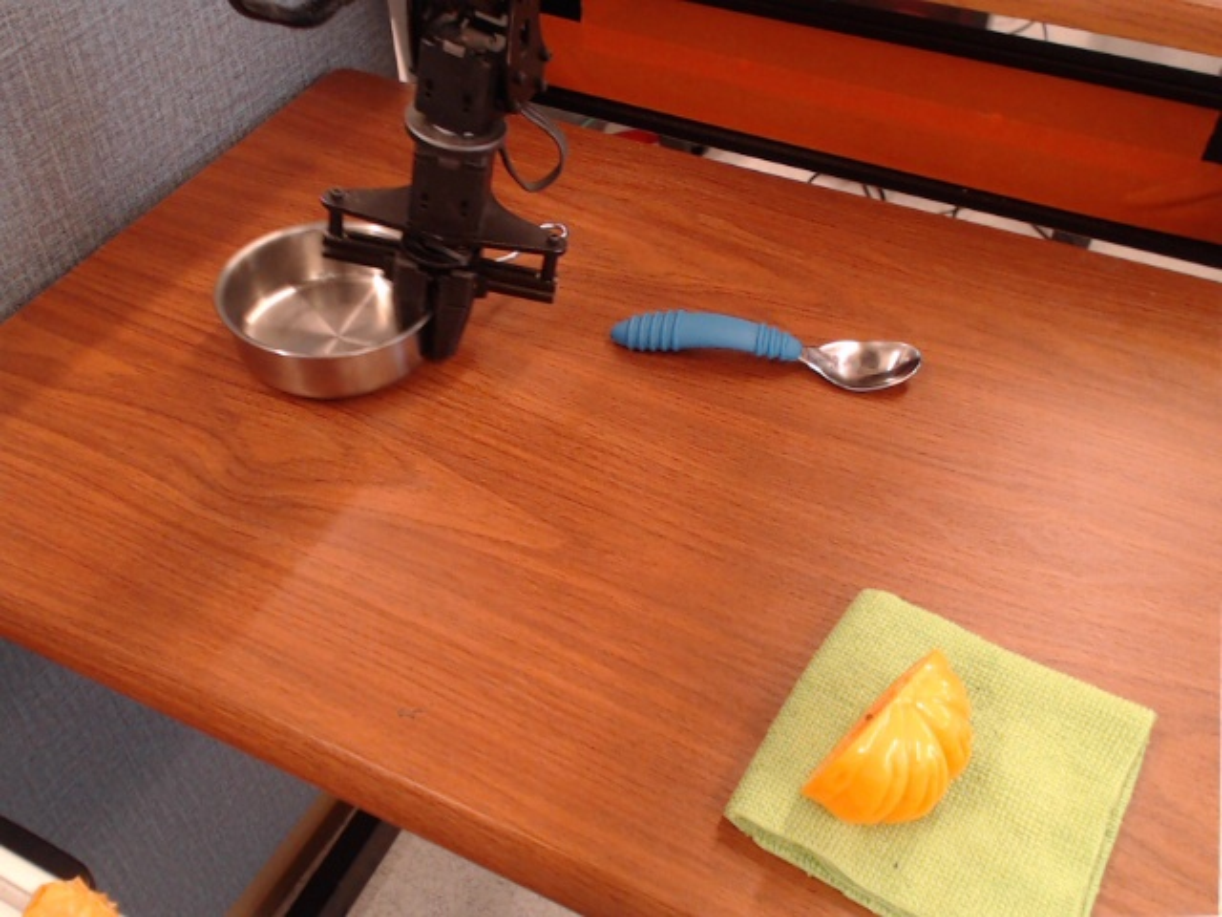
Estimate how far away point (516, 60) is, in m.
0.42
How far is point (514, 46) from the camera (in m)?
0.41
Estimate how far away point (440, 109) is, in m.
0.44
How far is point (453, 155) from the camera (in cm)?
44.2
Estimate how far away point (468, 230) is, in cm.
47.4
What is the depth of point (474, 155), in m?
0.44
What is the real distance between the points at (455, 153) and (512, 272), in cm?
6.9
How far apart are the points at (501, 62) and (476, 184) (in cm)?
4.9
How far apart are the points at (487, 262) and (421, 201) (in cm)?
4.4
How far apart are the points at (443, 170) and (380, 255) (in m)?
0.06
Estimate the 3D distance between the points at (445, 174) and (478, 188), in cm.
1.4
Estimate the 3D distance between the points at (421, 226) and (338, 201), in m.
0.04
